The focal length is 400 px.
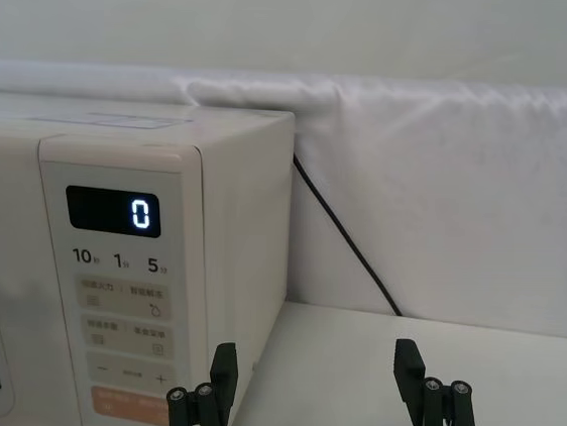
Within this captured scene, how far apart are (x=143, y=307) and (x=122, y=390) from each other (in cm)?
6.6

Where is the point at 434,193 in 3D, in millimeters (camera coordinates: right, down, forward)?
(179, -23, 463)

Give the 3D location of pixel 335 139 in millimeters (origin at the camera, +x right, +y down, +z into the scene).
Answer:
(62, -86, 469)

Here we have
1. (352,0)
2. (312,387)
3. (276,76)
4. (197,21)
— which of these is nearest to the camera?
(312,387)

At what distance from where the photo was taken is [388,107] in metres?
0.45

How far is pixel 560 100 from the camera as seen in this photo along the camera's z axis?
1.338ft

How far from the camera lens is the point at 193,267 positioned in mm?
219

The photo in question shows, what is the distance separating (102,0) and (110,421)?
23.02 inches

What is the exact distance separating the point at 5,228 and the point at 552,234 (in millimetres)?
519

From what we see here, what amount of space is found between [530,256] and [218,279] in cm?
39.5

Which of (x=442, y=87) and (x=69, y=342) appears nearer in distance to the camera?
(x=69, y=342)

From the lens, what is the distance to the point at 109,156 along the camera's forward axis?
0.668ft

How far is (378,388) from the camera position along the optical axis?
0.40 metres

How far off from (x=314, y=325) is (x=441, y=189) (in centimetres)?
23.0

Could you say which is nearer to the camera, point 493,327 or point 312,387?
point 312,387

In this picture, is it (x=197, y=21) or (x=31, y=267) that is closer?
(x=31, y=267)

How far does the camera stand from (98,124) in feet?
0.89

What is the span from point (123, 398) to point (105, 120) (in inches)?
7.52

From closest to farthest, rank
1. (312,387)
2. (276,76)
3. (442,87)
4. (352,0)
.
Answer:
1. (312,387)
2. (442,87)
3. (276,76)
4. (352,0)

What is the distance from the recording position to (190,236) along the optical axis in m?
0.21

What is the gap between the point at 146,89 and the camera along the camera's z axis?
0.50 metres

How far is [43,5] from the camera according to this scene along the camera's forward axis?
622 millimetres

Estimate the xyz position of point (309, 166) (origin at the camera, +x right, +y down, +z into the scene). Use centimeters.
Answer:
(3.2, -5.7, 48.8)
